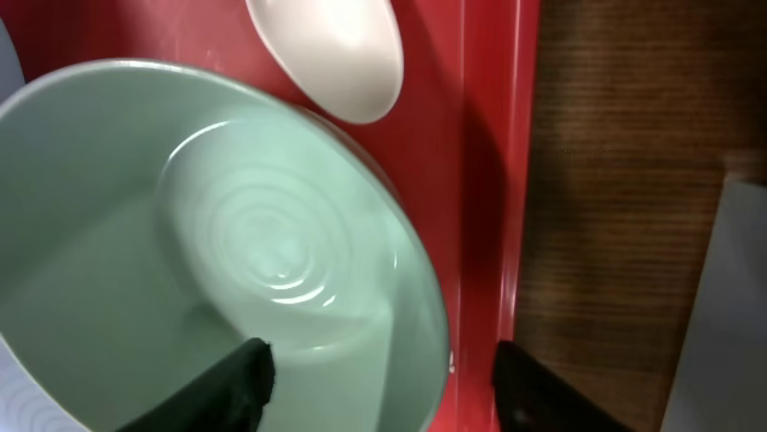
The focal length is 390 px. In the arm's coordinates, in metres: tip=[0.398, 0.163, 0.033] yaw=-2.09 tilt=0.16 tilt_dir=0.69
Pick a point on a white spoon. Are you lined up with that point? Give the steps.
White spoon: pixel (331, 37)
Where the gripper would land: (395, 286)
Error right in the image ≈ -0.018 m
Error up in the image ≈ 0.074 m
Image right, in the arm's axes = (cos(yaw), sin(yaw)) = (cos(-2.09), sin(-2.09)) = (-0.496, -0.868)
Image up, in the arm's axes = (-sin(yaw), cos(yaw)) = (0.868, -0.496)
Move = error right × image right + error up × image up = -0.018 × (-0.496, -0.868) + 0.074 × (0.868, -0.496) = (0.073, -0.021) m
New position = tip + move = (0.398, 0.163) + (0.073, -0.021) = (0.471, 0.142) m
Length of the move = √(0.073² + (-0.021)²) = 0.076 m
Lined up (within 0.02 m)? 0.076 ≥ 0.02, so no
